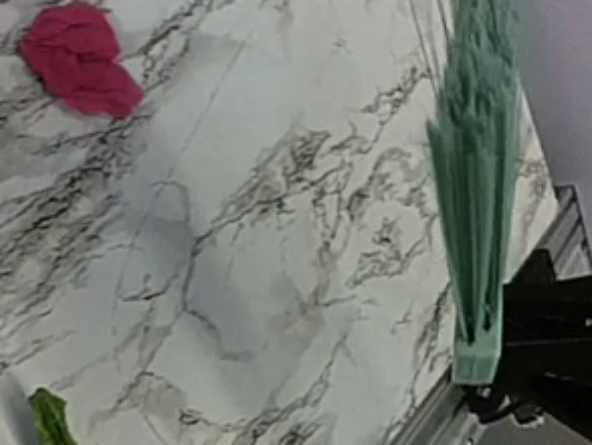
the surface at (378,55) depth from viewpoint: 19.3 in
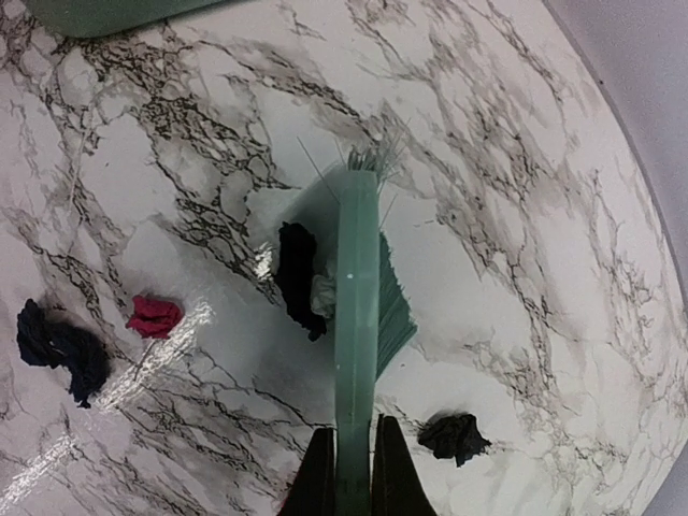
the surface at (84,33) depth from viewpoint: 5.6 in
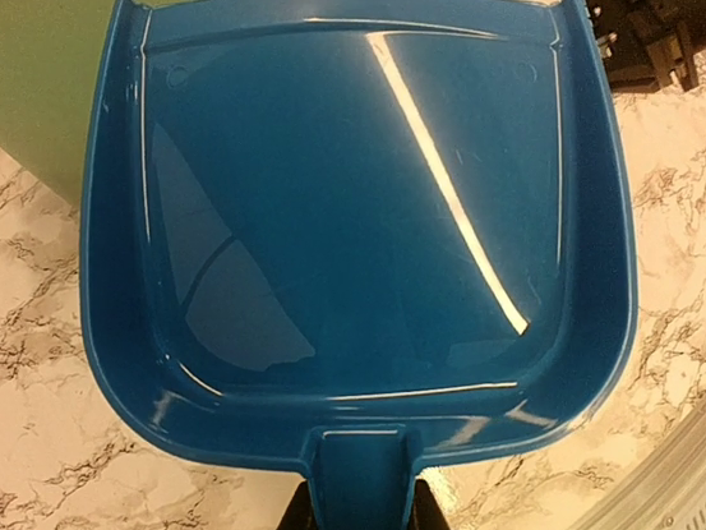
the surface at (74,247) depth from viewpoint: 13.3 in
